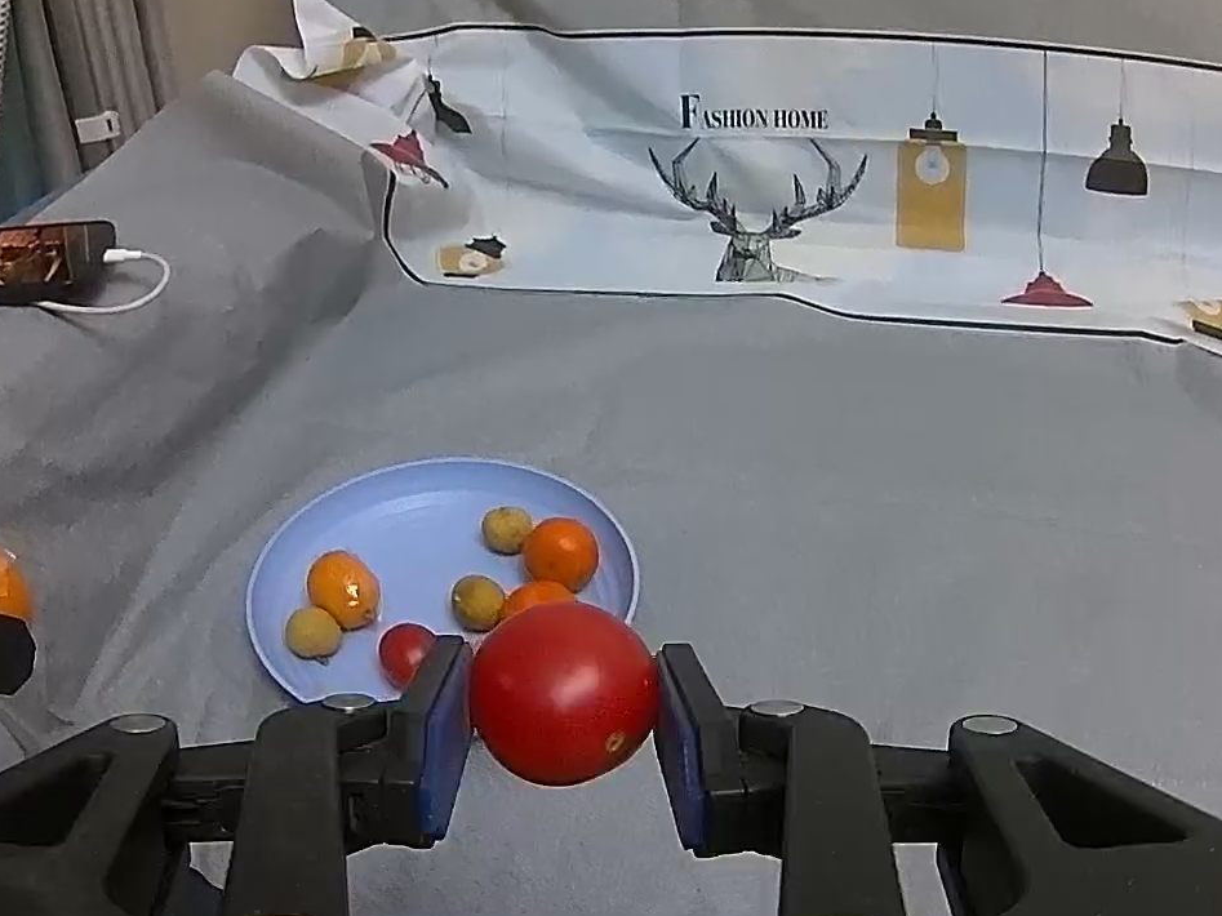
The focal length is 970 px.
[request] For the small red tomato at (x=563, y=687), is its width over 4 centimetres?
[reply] No
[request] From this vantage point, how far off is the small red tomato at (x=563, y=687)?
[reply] The picture puts the small red tomato at (x=563, y=687) at a depth of 12.7 centimetres.
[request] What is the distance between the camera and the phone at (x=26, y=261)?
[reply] In this image, the depth of the phone at (x=26, y=261) is roughly 47.2 centimetres.
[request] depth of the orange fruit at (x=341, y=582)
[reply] The picture puts the orange fruit at (x=341, y=582) at a depth of 45.8 centimetres.
